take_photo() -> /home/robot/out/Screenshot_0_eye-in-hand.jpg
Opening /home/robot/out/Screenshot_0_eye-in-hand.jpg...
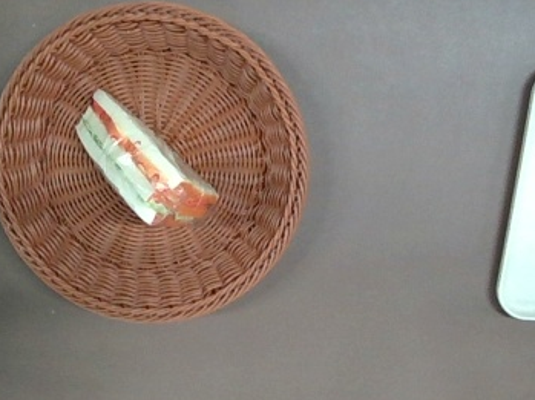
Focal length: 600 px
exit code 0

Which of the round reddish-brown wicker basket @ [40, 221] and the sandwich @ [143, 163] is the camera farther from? round reddish-brown wicker basket
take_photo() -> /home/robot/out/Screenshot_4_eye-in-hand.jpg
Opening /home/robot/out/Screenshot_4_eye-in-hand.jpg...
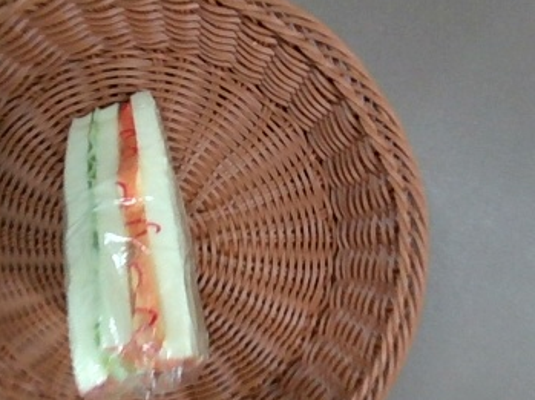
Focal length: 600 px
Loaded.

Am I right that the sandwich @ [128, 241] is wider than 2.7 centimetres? Yes
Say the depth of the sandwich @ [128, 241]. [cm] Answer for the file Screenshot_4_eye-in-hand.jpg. 25.6
